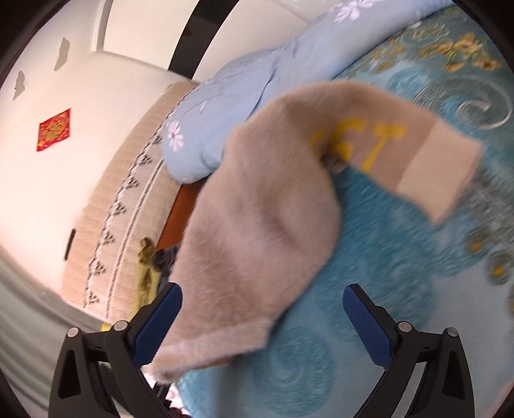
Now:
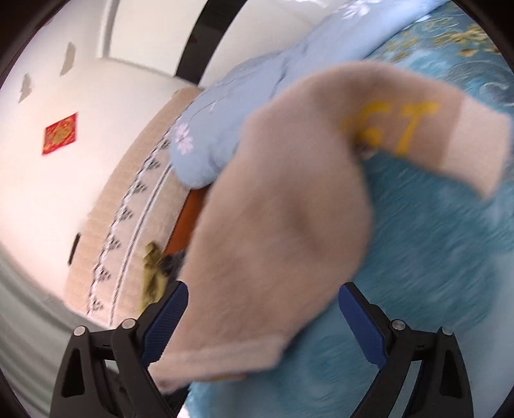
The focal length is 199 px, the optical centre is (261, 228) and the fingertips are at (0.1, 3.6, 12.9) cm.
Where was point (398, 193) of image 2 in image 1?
[359, 208]
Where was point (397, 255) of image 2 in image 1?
[350, 265]
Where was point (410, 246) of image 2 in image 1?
[361, 259]
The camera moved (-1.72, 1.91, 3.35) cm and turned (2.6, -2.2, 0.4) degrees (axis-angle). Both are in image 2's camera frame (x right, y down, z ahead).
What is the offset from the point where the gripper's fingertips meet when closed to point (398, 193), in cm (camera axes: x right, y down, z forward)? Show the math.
In image 1: (359, 208)
Lens distortion: too large to triangulate
Depth by eye ≈ 14.0 cm
Right of the camera ≈ 11.9 cm
Down from the camera ≈ -3.0 cm
Offset = (right, down, depth) − fingertips = (11.9, -3.0, 14.0) − (0.1, 3.6, 12.9) = (11.8, -6.6, 1.1) cm
If I closed now, would that point be between the fingertips? no
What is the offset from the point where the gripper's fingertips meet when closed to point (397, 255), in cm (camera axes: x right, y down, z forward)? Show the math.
In image 1: (350, 265)
Lens distortion: too large to triangulate
Depth by eye ≈ 12.4 cm
Right of the camera ≈ 10.3 cm
Down from the camera ≈ 2.1 cm
Offset = (right, down, depth) − fingertips = (10.3, 2.1, 12.4) − (0.1, 3.6, 12.9) = (10.2, -1.5, -0.5) cm
If I closed now, would that point be between the fingertips? no
